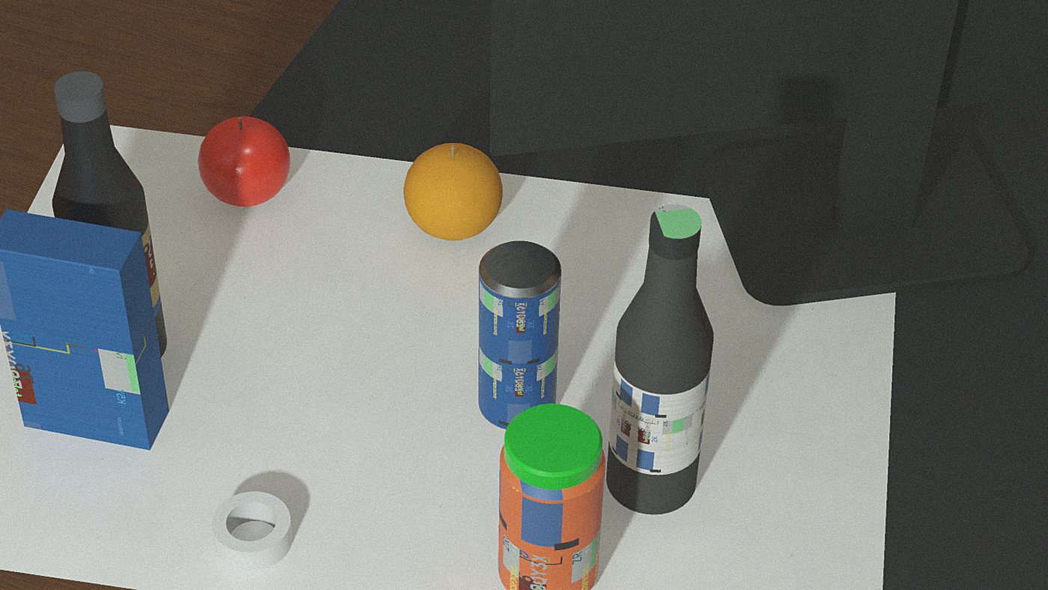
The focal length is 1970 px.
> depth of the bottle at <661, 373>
3.9 feet, roughly.
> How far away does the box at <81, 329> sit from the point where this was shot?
The box at <81, 329> sits about 4.1 feet away.
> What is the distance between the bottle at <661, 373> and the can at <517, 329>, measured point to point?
About 0.4 feet apart.
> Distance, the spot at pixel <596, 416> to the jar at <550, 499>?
About 0.7 feet.
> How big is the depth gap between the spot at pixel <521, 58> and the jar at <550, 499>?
by 0.6 feet
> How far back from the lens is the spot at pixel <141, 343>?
Maybe 4.2 feet.
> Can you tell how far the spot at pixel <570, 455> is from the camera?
Around 3.8 feet.
